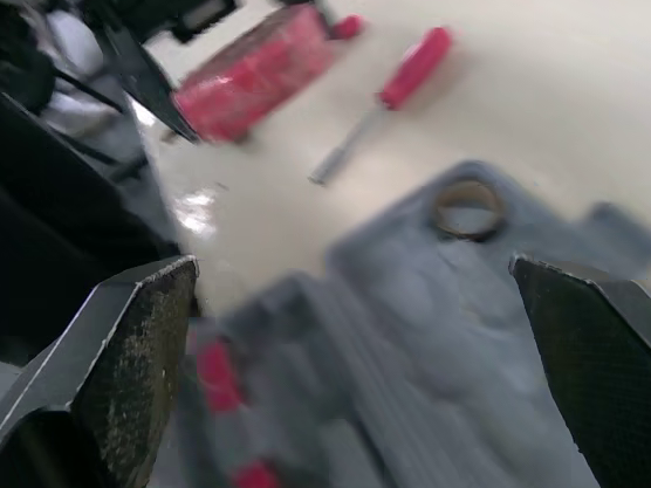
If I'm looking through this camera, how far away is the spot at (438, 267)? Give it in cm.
25.5cm
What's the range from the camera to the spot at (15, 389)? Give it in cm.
5.6cm
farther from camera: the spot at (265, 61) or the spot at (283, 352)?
the spot at (283, 352)
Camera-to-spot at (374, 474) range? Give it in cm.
20.3cm
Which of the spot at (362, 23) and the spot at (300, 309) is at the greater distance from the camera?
the spot at (362, 23)
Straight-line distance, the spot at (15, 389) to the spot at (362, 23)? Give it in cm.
45.4cm
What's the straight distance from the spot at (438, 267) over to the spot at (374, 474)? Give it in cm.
11.1cm
